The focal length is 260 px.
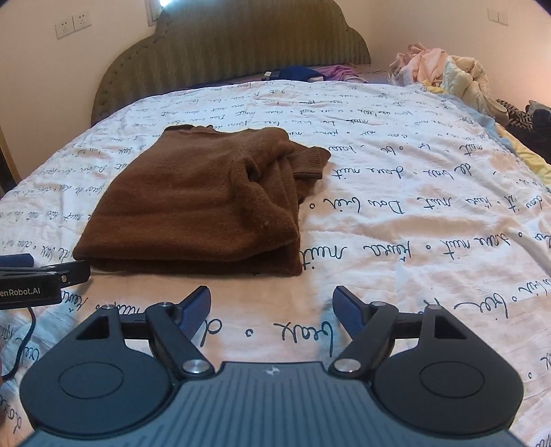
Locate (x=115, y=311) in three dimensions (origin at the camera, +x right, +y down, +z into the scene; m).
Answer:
(-0.058, 0.030, 0.080)

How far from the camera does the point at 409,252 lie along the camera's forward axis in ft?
0.626

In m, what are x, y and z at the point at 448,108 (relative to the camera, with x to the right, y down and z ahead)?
(0.431, -0.298, 0.466)

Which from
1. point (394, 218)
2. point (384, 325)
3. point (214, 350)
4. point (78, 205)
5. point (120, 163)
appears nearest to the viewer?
point (384, 325)

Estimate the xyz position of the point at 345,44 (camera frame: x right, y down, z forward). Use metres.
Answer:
(0.579, -1.455, 1.568)

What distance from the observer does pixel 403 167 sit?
29.0 centimetres

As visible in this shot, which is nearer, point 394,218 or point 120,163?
point 394,218

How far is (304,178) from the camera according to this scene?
0.828 ft

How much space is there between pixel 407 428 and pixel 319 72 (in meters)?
1.243

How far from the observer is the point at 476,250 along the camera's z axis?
7.06 inches

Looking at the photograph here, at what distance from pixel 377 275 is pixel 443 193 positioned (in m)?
0.148

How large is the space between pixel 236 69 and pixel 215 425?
149.2 cm

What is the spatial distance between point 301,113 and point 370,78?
1064mm

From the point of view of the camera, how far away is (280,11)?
1.128m

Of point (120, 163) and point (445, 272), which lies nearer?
point (445, 272)

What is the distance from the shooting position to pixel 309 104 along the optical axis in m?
0.532

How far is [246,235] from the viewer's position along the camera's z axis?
6.96 inches

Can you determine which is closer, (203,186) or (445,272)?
(445,272)

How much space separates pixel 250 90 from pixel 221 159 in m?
0.470

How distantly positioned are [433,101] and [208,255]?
2.137ft

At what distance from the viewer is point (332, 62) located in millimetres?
1585

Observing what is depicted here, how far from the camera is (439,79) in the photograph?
72.0 cm

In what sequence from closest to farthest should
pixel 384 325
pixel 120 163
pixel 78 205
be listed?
pixel 384 325 < pixel 78 205 < pixel 120 163
